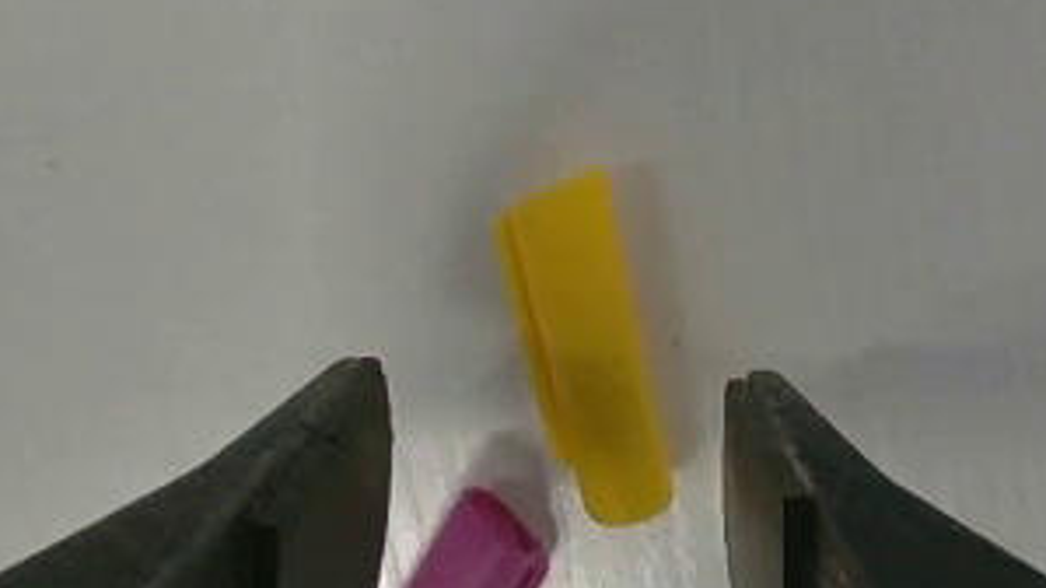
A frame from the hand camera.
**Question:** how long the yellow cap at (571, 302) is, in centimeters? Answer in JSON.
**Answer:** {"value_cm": 4.0}

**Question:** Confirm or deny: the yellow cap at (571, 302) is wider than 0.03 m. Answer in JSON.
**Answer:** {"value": false}

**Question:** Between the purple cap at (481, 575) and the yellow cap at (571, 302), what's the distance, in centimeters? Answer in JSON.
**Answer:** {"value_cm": 3.5}

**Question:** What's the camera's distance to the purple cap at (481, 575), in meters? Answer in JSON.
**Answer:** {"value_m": 0.163}

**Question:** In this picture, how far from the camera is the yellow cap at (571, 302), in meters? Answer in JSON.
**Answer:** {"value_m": 0.157}

